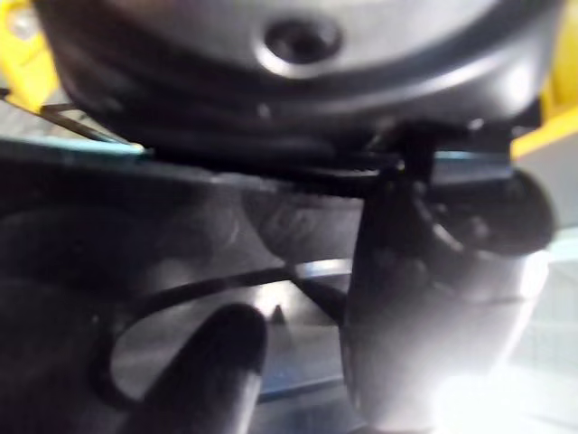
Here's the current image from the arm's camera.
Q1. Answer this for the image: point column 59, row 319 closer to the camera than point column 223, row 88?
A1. No

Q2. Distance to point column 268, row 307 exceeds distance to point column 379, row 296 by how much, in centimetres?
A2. 4.0 cm

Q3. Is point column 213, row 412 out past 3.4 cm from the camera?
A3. Yes

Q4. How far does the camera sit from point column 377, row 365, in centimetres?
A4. 6.7 cm

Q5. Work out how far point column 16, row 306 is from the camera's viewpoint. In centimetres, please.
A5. 7.2 cm

